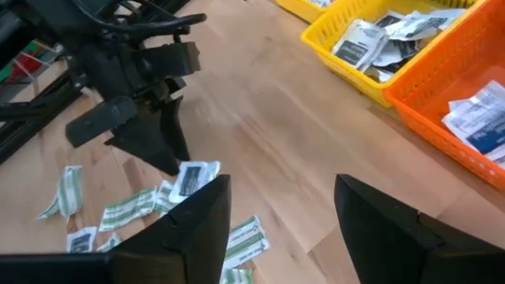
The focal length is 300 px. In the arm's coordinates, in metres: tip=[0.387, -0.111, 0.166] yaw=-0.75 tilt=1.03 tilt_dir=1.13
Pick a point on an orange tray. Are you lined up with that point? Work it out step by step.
Orange tray: at (497, 48)
Where the gripper would land if it went straight down: (369, 266)
Gap right in the picture ~ 0.149 m
Gap up in the picture ~ 0.174 m
Picture right, in the arm's axes = (cos(yaw), sin(yaw)) = (cos(-0.75), sin(-0.75)) = (0.732, -0.682)
Picture up, in the arm's axes = (-sin(yaw), cos(yaw)) = (0.682, 0.732)
Move = gap right * picture right + gap up * picture up = 0.149 * (0.732, -0.682) + 0.174 * (0.682, 0.732) = (0.228, 0.026) m
Target = tip + move = (0.387, -0.111) + (0.228, 0.026) = (0.615, -0.085) m
Distance to move = sqrt(0.228**2 + 0.026**2) = 0.229 m
Lined up (within 0.02 m)? 0.229 >= 0.02, so no
